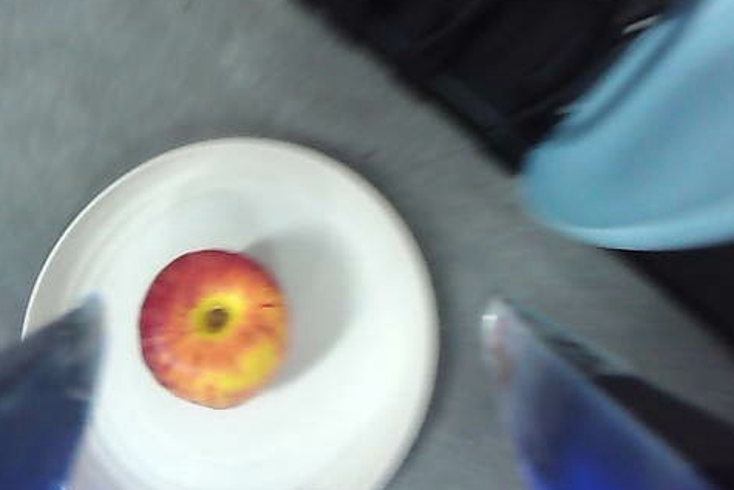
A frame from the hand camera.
- How do I reposition the tool tip sideways and up or down so it's aimed at the apple at (215,326) (inches)? Round it.
- Left 1 inch / down 4 inches
- if the hand moves 4 inches straight ahead, does it still fall short of the apple at (215,326)
- Yes
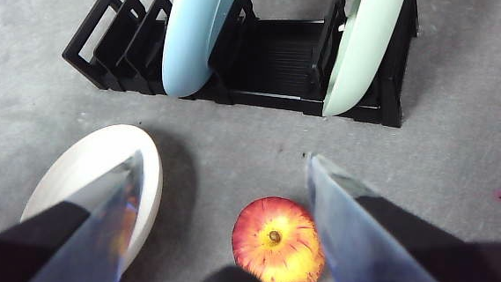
- How do I reposition the tool tip sideways and up or down so it's aimed at the plate at (92,169) (inches)? Round it.
- Left 6 inches / down 7 inches
- if the hand moves 2.3 inches straight ahead, does it still fall short of the apple at (276,246)
- Yes
